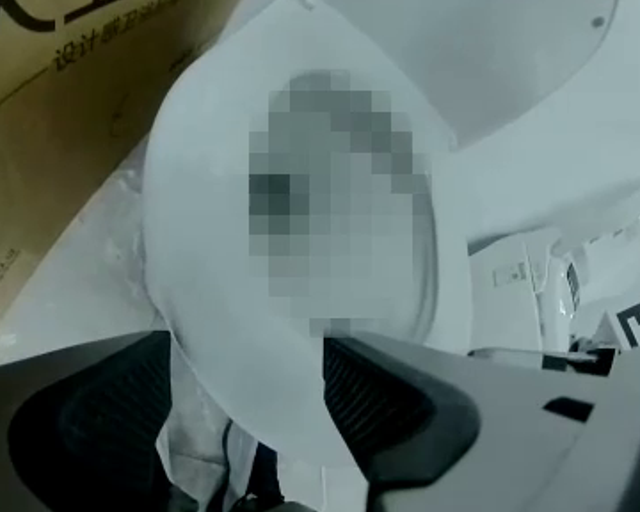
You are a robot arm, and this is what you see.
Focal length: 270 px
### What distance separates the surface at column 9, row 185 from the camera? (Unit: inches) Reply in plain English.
The depth of the surface at column 9, row 185 is 5.7 inches.

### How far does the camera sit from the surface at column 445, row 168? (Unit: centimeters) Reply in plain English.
Along the camera's viewing axis, the surface at column 445, row 168 is 37.6 centimeters out.

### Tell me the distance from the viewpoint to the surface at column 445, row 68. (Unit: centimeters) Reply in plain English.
From where the picture was taken, the surface at column 445, row 68 is about 31.9 centimeters away.

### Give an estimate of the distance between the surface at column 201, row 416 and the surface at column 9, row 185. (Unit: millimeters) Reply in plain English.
The distance from the surface at column 201, row 416 to the surface at column 9, row 185 is 479 millimeters.

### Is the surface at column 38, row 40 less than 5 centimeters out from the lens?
nope

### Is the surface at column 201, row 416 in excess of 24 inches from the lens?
nope

